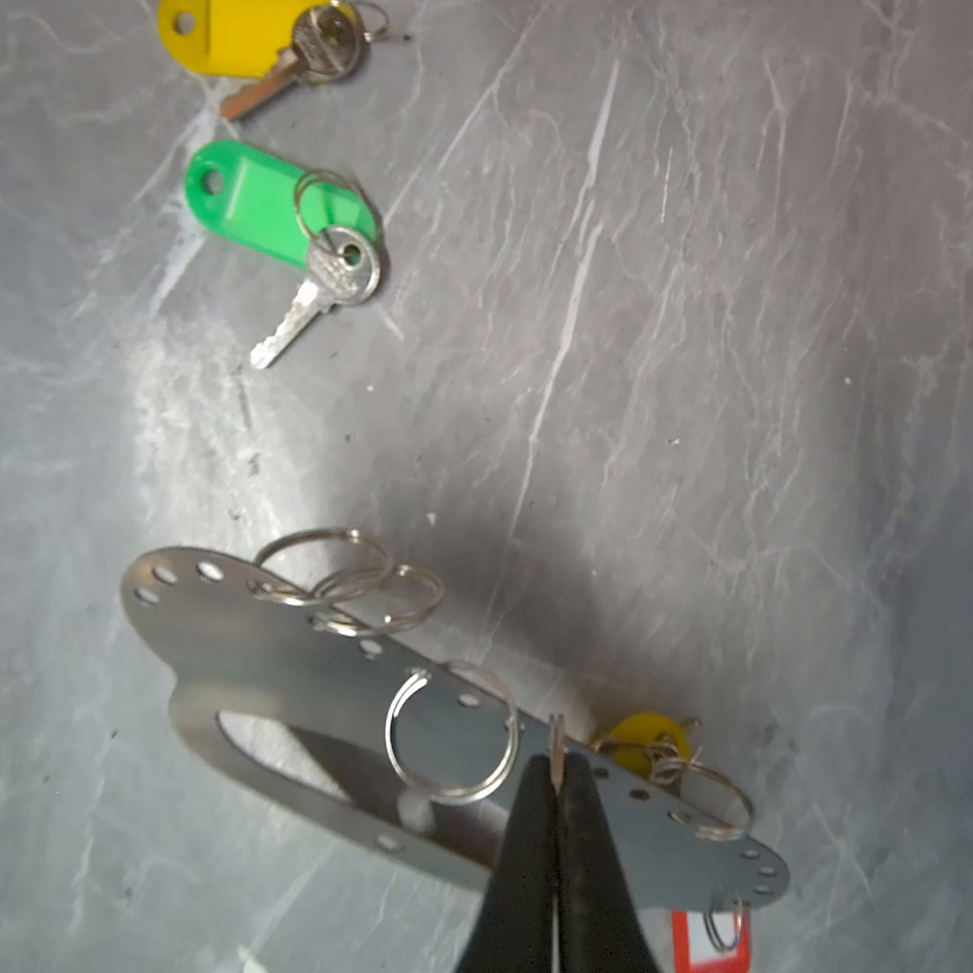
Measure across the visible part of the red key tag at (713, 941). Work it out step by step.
Physical size ~ 2.3 cm
Edge pixels: (674, 941), (749, 941)
Size in the image = 749 - 674 = 75 px
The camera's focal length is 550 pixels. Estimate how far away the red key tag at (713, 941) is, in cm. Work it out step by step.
Depth = focal length * physical size / size in the image = 550 * 2.3 / 75 = 16.9 cm
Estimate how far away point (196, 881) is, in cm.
14.8
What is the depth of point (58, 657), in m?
0.143
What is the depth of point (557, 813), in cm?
7.8
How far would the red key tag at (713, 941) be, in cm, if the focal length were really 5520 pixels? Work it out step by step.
Depth = focal length * physical size / size in the image = 5520 * 2.3 / 75 = 169.3 cm
